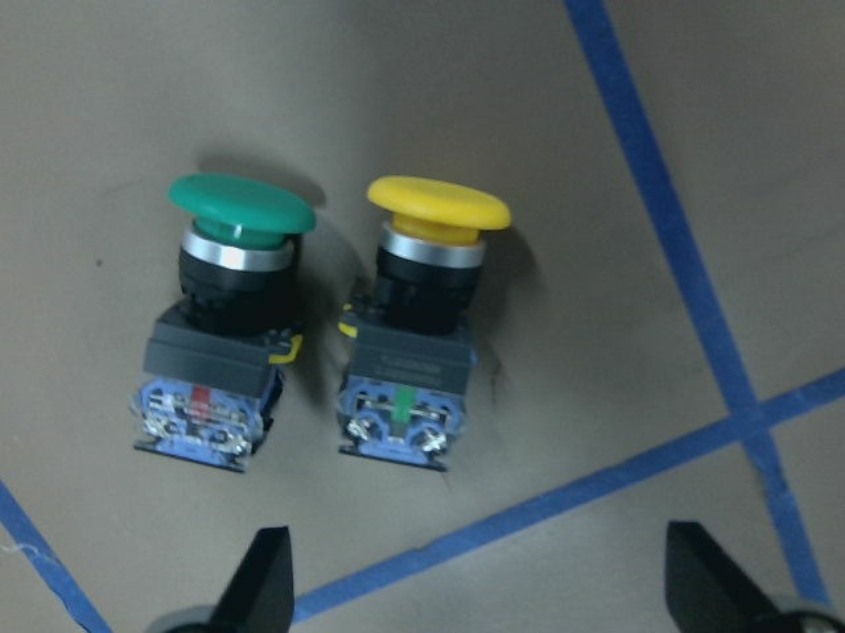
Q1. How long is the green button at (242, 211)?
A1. 4 centimeters.

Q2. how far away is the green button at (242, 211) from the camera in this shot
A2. 18 centimeters.

